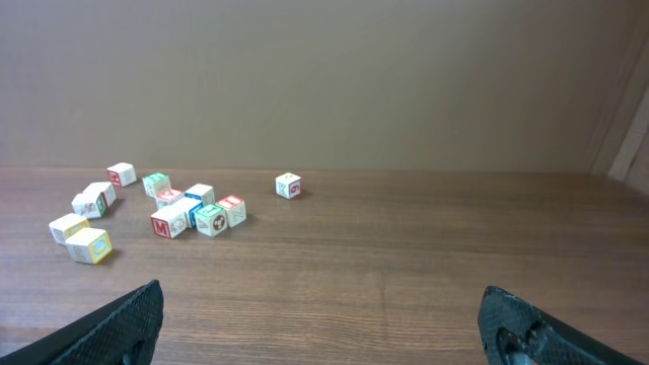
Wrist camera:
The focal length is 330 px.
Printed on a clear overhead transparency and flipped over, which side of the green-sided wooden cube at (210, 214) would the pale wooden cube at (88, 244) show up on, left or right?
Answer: right
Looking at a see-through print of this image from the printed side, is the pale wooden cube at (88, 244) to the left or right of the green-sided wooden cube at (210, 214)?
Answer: left
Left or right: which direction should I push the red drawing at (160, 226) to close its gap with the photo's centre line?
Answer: right
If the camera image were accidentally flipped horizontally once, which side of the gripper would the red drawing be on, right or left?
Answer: right
